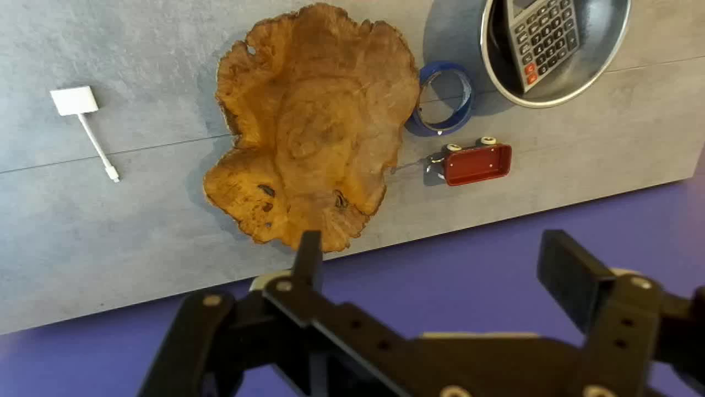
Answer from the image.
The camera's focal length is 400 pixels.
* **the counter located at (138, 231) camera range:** 53.8 centimetres
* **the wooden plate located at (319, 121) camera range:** 52.2 centimetres
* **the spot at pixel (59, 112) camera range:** 44.5 centimetres
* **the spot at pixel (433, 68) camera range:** 51.6 centimetres
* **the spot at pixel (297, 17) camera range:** 42.2 centimetres
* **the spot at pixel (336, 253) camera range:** 64.3 centimetres
